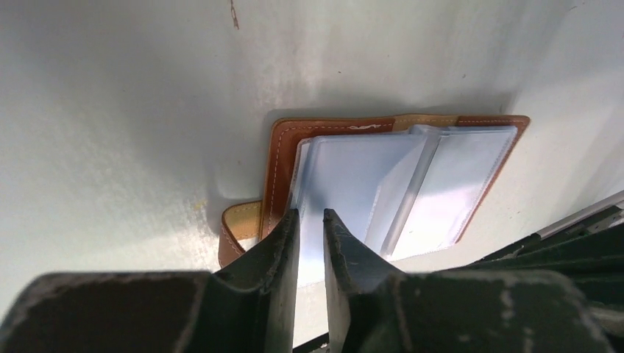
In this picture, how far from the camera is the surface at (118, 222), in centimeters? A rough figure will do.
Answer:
I'd estimate 12 centimeters.
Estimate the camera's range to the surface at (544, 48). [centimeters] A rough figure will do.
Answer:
Around 17 centimeters.
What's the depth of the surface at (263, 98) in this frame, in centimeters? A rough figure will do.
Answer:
Maybe 12 centimeters.
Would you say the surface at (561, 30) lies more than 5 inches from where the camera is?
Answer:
yes
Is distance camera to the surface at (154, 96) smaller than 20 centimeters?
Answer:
yes
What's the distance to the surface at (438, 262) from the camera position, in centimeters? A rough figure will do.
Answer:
Close to 27 centimeters.
